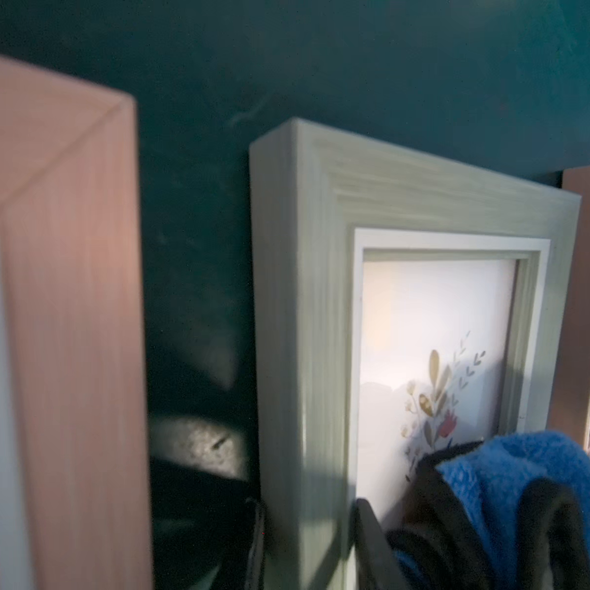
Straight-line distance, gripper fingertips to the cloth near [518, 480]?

2.7in from the fingertips.

